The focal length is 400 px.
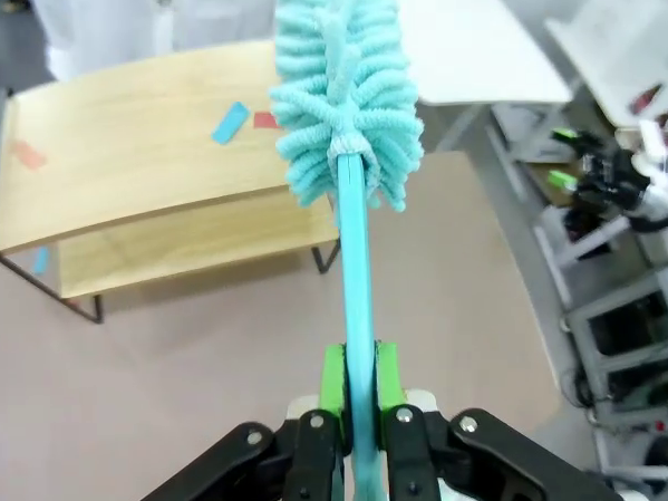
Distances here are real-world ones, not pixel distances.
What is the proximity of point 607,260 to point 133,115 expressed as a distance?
2.431 meters

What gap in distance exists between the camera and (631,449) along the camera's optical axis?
1.569 metres

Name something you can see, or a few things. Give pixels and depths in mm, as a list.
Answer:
- fluffy turquoise duster [346, 88]: 135 mm

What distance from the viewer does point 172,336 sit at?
24.25 inches

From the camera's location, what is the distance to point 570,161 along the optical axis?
87.18 inches

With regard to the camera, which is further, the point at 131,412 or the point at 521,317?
the point at 521,317

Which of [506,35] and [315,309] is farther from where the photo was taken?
[506,35]

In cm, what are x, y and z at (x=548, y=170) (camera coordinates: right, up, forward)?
(123.6, 46.5, 209.1)

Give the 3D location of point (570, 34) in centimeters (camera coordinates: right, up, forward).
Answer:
(109.0, 100.0, 145.7)

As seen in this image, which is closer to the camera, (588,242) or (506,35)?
(506,35)

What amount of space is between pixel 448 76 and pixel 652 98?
1.078 metres

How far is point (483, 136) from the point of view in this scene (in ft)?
6.961

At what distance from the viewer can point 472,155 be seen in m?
2.058

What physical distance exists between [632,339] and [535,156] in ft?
3.719

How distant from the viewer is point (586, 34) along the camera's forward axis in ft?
4.640

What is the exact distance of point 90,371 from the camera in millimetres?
564

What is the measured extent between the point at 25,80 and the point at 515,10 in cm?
264.2

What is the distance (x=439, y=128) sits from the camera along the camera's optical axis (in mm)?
2025
